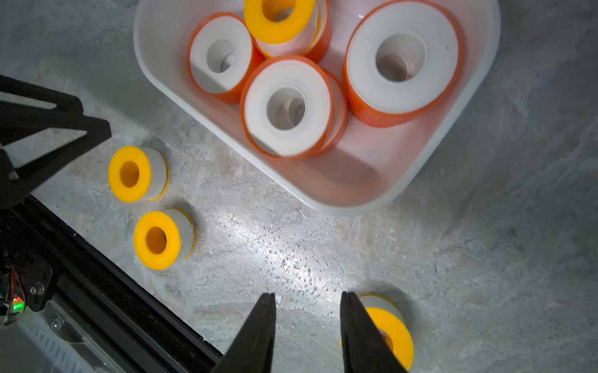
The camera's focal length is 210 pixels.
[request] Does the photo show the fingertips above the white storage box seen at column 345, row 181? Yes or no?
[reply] no
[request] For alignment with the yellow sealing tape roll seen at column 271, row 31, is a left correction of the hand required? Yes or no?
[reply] yes
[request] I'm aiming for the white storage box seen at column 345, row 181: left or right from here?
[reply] right
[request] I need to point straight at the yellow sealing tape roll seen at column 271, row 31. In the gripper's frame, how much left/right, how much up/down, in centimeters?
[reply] left by 2.6 centimetres and up by 11.4 centimetres
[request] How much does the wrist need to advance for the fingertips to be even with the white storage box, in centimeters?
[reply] about 11.3 centimetres
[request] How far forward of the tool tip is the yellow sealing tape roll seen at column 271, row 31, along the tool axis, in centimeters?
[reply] about 13.4 centimetres
